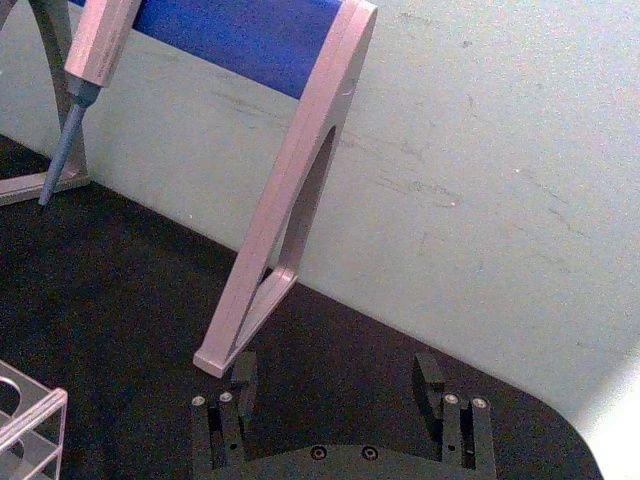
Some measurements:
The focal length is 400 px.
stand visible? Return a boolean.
true
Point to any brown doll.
no brown doll in this image
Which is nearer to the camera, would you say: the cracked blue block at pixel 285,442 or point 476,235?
no cracked blue block in this image
